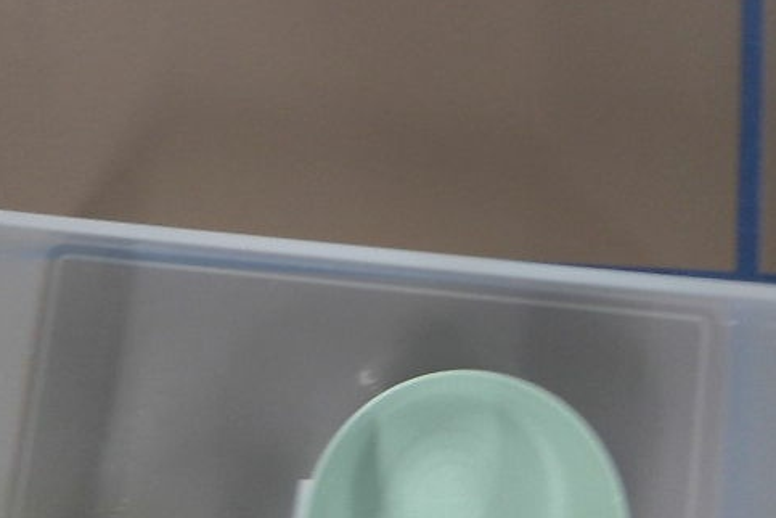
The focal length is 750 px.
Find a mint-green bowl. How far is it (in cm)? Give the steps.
Location: (460, 457)
Opposite edges: (320, 457), (609, 457)
Size in the image = 609 - 320 = 289 px
True size ~ 11.8 cm
Distance = focal length * true size / size in the image = 750 * 11.8 / 289 = 30.6 cm
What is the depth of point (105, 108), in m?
0.34
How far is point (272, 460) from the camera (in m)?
0.32
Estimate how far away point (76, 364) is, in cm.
32.7
